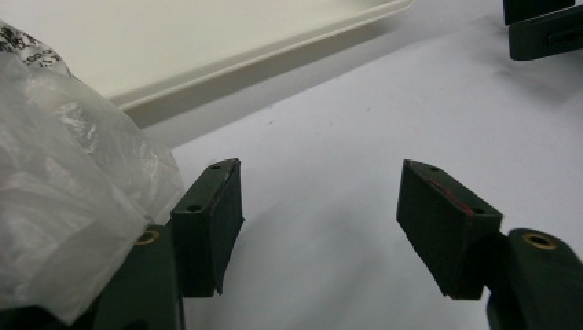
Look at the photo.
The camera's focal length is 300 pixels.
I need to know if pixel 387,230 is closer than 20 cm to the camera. yep
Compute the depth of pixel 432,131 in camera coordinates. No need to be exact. It's 16 cm away.
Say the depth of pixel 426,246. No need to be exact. The depth is 8 cm.
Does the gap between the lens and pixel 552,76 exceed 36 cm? nope
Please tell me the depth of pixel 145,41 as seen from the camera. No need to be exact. It's 17 cm away.
